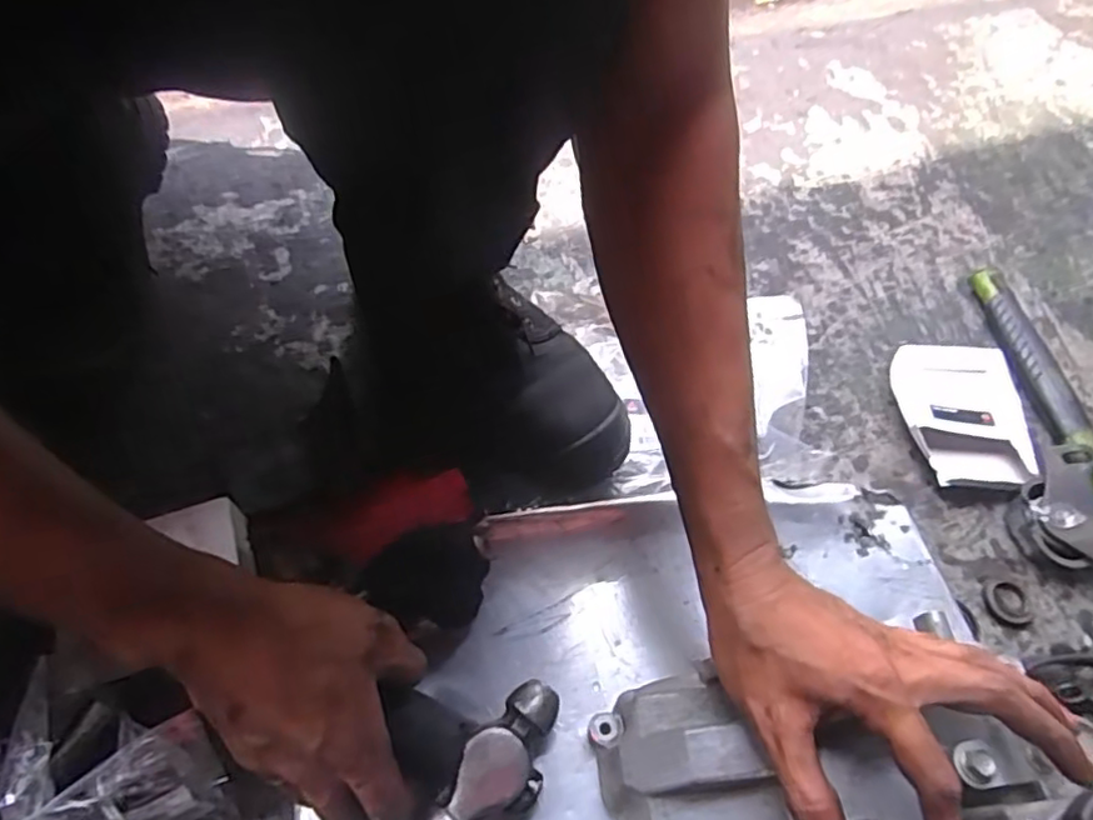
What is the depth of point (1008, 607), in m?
0.516
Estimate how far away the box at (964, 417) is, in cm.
58.6
